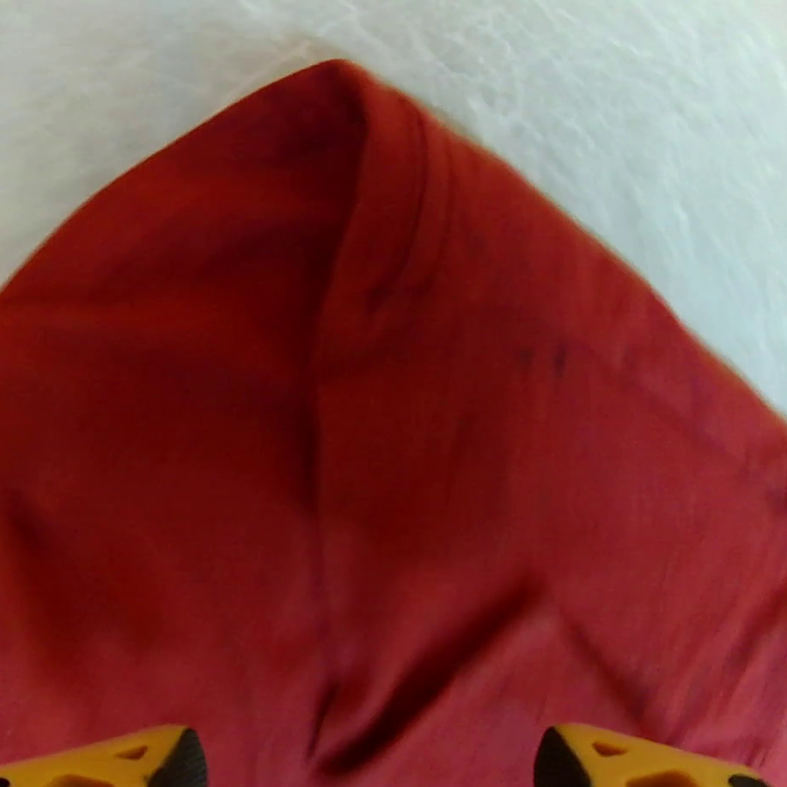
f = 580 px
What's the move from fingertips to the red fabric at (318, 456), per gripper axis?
About 0.0 inches to the left, 1.2 inches up and 1.6 inches forward.
